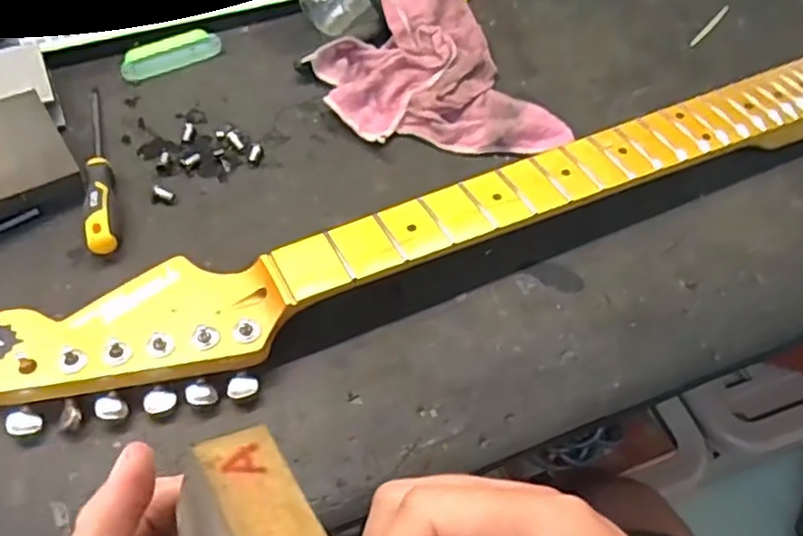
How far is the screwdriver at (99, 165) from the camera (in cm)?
47.0
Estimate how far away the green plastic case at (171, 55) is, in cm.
54.4
